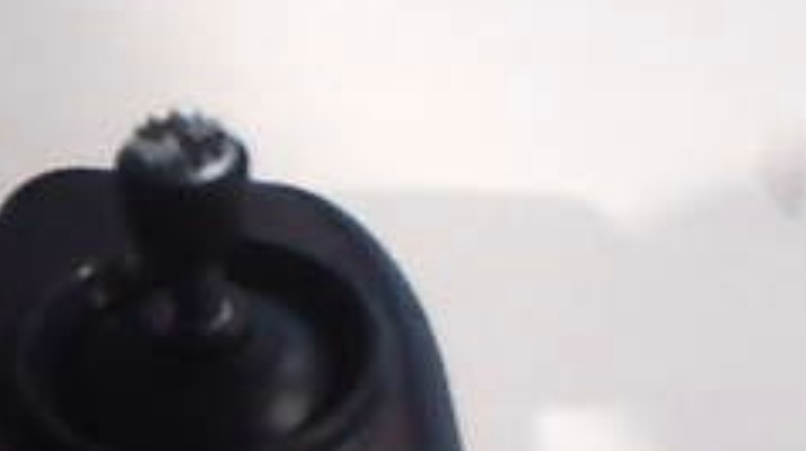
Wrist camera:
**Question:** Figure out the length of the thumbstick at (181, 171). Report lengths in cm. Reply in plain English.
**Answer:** Lengthwise, the thumbstick at (181, 171) comes in at around 1.7 centimetres.

